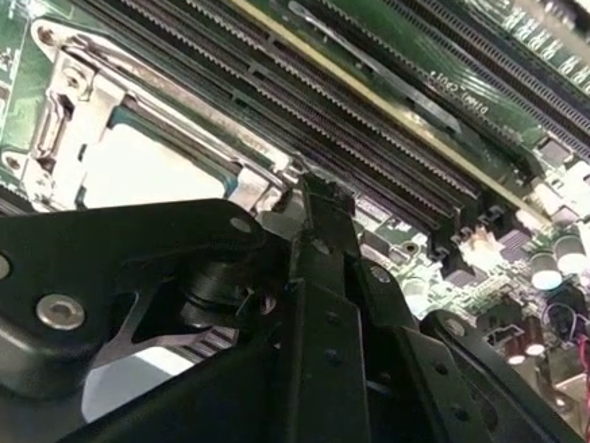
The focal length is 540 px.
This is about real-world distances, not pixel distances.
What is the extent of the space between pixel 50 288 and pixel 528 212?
0.117 metres

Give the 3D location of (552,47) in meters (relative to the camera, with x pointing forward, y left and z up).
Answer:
(0.127, -0.060, 0.040)

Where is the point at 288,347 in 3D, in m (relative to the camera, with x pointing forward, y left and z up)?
(0.082, 0.001, -0.019)

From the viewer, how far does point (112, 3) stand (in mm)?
139

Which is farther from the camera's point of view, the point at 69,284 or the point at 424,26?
the point at 424,26

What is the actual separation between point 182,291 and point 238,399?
37mm

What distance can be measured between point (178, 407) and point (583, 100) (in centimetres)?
11.9

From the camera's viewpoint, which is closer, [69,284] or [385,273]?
[69,284]

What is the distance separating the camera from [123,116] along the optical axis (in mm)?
157

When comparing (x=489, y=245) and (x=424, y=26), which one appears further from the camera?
(x=489, y=245)

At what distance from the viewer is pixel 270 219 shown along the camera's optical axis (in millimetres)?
130

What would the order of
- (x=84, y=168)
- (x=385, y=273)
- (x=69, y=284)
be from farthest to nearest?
(x=84, y=168) > (x=385, y=273) > (x=69, y=284)

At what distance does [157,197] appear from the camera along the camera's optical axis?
0.566ft

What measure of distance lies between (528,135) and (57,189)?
14.9cm

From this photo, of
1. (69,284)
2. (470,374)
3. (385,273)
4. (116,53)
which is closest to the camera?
(69,284)

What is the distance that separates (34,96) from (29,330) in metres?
0.125

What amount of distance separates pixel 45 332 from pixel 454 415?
0.195 feet

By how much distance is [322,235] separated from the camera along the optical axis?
4.90 inches

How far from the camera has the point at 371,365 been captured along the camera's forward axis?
3.99 inches

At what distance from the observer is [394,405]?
8.8 centimetres

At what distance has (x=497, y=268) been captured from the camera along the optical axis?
17.3 centimetres

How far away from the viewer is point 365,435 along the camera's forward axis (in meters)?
0.070

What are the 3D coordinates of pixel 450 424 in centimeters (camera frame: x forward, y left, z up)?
(7.8, -2.3, -3.0)
